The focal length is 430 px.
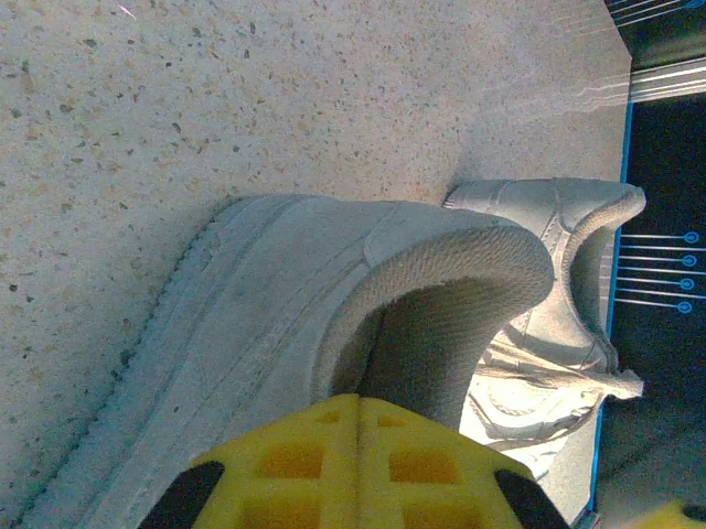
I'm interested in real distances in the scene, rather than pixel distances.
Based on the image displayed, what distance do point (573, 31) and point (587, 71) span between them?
6.8 centimetres

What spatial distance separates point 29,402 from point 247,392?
0.263 feet

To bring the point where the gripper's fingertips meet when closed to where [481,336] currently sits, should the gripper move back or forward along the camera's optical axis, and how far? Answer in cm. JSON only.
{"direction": "forward", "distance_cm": 2.3}

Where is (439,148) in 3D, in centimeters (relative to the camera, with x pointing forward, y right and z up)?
(29.2, 5.9, 7.9)

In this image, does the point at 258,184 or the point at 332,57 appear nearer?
the point at 258,184

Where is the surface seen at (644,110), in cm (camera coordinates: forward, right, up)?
(72.6, 49.9, 26.2)

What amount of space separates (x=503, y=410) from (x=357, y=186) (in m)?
0.160

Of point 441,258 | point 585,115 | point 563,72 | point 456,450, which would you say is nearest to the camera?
point 456,450

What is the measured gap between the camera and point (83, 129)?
0.139 metres

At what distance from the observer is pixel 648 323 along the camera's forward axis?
699 millimetres

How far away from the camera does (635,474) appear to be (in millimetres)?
695

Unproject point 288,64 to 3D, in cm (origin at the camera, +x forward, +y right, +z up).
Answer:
(19.6, -3.0, 9.2)

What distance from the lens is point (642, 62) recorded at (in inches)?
26.88

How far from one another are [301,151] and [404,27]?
0.377ft

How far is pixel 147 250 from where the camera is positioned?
156mm

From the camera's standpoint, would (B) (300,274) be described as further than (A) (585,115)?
No

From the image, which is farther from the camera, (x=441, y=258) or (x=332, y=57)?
(x=332, y=57)

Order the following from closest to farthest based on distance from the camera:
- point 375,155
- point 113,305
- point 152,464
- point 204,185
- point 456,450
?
1. point 456,450
2. point 152,464
3. point 113,305
4. point 204,185
5. point 375,155

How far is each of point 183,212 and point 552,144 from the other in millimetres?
405

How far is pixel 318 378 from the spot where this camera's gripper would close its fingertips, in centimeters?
1.3

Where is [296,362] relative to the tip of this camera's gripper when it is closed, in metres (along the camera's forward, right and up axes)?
(0.006, -0.014, 0.012)

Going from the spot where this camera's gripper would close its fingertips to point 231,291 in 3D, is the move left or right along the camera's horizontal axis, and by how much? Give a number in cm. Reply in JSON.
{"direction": "left", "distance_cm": 4.0}

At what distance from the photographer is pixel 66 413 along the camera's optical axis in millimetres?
141

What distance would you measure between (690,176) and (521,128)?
0.485 metres

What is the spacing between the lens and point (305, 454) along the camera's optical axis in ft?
0.236

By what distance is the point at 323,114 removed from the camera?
214mm

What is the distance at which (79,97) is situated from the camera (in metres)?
0.137
